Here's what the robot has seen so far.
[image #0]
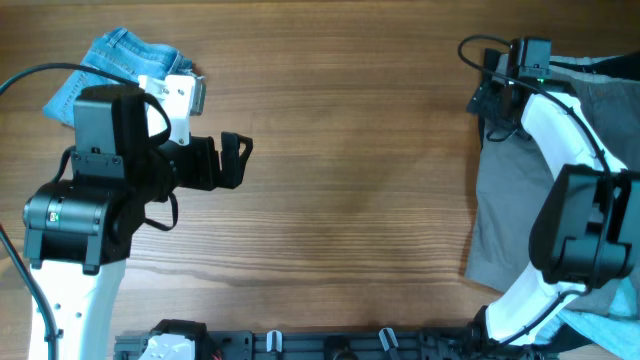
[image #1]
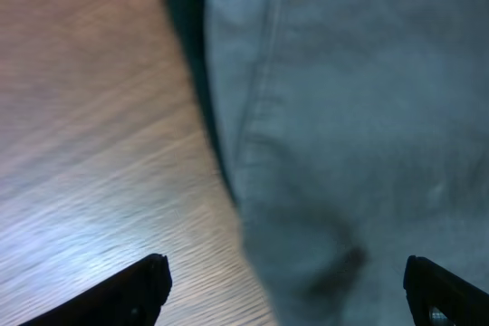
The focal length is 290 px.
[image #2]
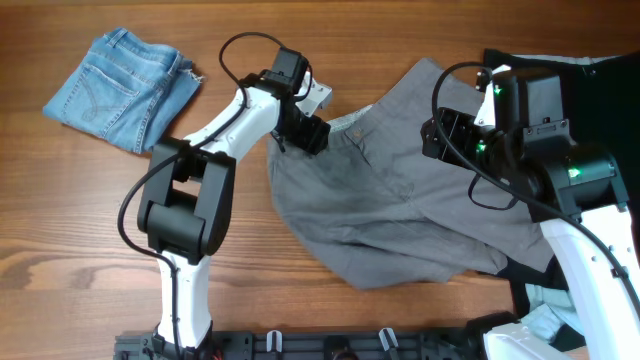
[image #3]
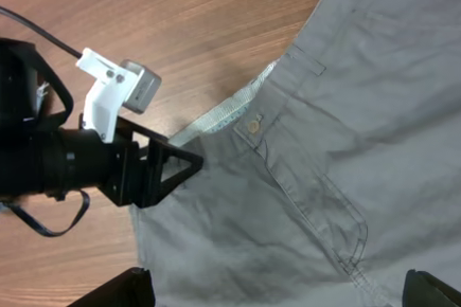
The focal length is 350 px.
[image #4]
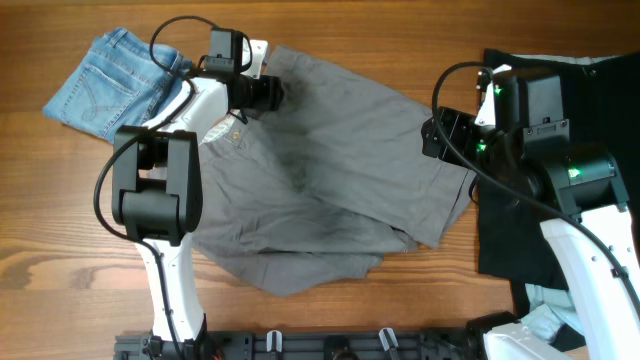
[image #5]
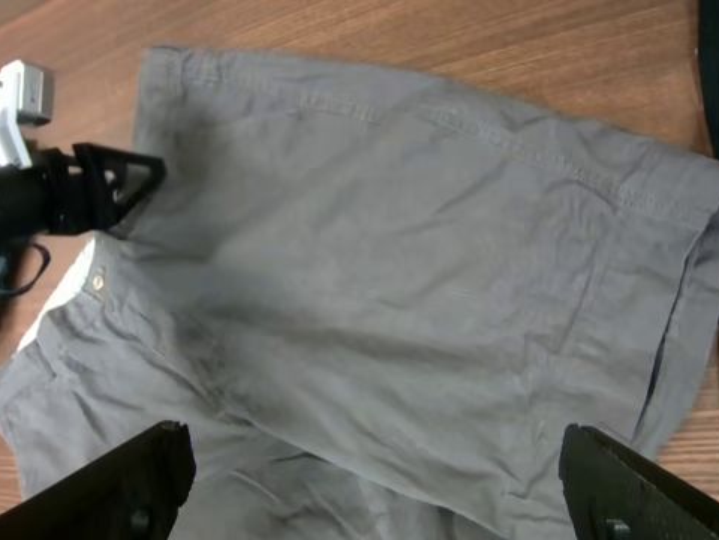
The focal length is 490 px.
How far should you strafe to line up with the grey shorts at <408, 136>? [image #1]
Maybe 5.5 cm to the right.
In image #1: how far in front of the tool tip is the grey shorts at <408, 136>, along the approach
About 5.5 cm along the axis.
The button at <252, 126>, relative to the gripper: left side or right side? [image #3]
My answer: left.
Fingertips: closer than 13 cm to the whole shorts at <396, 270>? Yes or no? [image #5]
no
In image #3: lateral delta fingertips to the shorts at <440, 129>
Roughly 15.3 cm to the right for the shorts at <440, 129>.
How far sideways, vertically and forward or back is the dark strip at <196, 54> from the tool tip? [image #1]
To get to the dark strip at <196, 54>: 4.5 cm to the left, 6.0 cm up and 7.9 cm forward.
